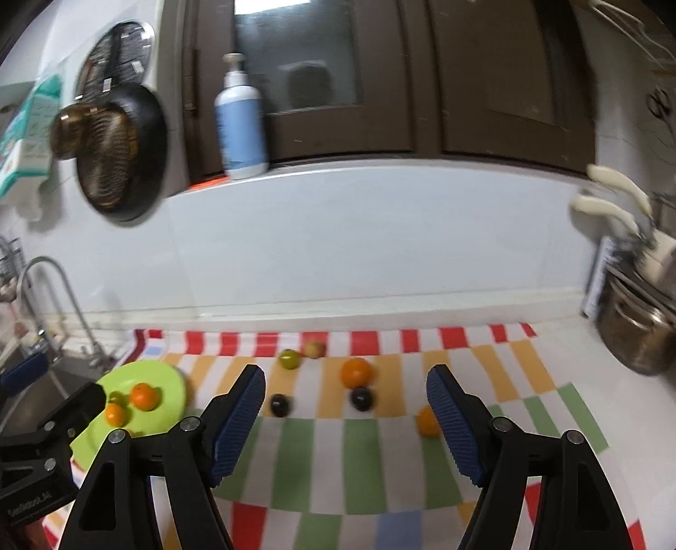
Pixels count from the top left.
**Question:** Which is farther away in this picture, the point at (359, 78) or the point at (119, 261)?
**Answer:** point at (119, 261)

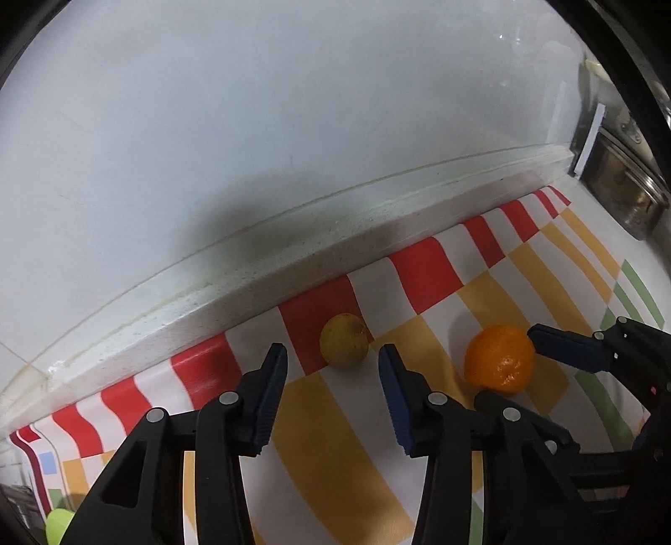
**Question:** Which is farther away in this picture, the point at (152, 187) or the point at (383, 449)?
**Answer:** point at (383, 449)

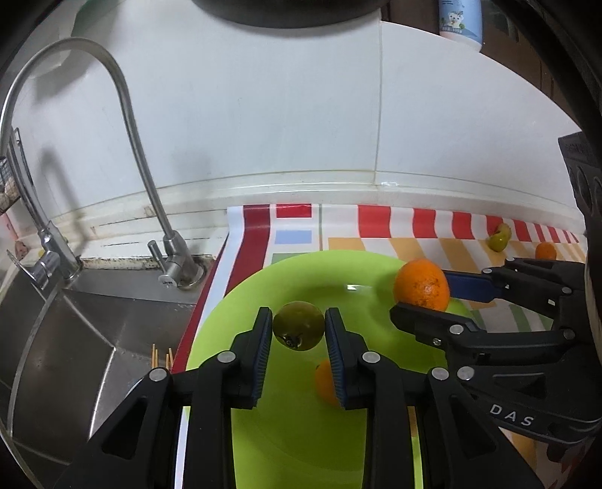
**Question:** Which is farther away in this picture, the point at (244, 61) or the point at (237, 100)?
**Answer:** point at (237, 100)

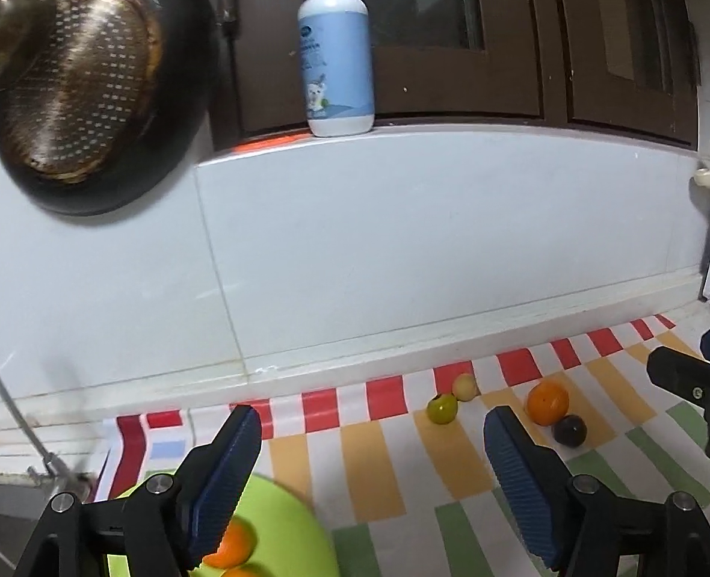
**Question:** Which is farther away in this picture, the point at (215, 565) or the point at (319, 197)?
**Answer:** point at (319, 197)

